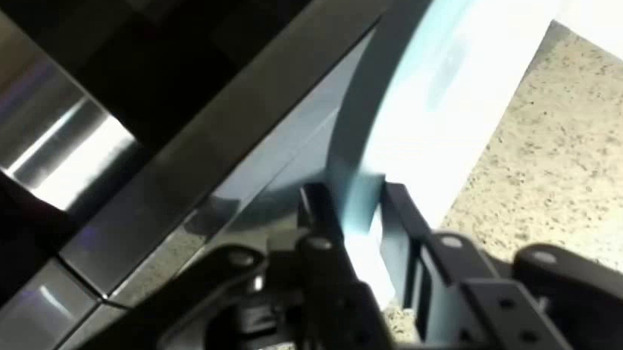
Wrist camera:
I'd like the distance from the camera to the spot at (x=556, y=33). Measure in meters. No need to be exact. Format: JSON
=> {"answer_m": 0.58}
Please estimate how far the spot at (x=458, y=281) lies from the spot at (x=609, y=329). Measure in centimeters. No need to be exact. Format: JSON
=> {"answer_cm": 3}
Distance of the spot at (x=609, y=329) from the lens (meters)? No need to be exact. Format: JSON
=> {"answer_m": 0.11}
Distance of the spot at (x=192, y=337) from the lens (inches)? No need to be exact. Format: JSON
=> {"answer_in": 4}
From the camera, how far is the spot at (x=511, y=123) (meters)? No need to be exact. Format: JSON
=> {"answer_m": 0.55}
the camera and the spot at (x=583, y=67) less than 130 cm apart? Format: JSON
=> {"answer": true}
